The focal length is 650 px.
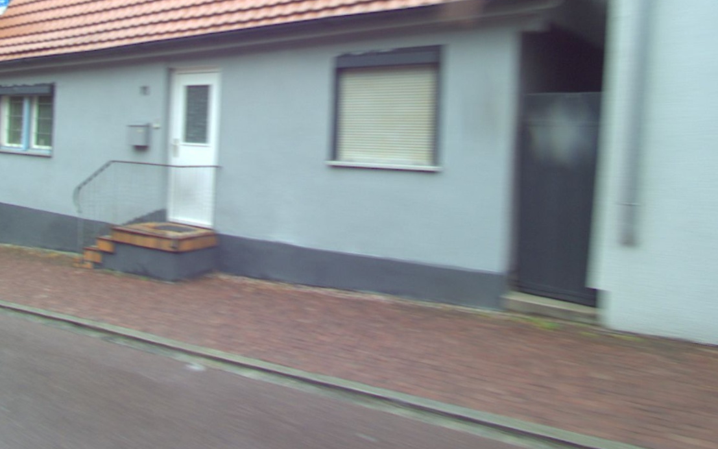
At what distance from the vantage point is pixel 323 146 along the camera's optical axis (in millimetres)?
7078

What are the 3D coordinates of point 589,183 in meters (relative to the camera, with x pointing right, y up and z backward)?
(1.89, 0.35, -5.81)

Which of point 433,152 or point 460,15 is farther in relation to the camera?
point 433,152

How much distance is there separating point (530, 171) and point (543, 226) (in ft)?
1.61

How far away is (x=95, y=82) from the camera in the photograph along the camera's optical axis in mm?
9176

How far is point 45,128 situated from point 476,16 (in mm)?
7547

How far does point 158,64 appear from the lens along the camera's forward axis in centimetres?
834

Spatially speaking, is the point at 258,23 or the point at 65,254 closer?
the point at 258,23

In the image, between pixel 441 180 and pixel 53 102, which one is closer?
pixel 441 180

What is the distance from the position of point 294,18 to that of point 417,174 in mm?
2183

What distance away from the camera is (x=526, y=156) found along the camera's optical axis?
619 cm

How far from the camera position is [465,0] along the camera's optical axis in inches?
230

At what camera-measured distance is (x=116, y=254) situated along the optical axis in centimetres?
797

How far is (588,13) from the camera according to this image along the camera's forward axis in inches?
284

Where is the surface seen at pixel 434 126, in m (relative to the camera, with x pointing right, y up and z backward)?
(0.72, 0.94, -6.48)

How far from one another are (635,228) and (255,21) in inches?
175

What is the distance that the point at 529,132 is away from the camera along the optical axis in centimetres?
613

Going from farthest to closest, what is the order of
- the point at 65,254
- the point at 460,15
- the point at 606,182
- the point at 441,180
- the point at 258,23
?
the point at 65,254 → the point at 258,23 → the point at 441,180 → the point at 460,15 → the point at 606,182

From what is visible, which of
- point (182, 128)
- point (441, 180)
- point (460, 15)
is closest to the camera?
point (460, 15)

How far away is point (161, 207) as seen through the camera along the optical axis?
337 inches

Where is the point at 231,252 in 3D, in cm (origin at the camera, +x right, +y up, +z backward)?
(-156, -35, -784)

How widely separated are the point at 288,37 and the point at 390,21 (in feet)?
4.27

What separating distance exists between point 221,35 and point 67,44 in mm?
3528
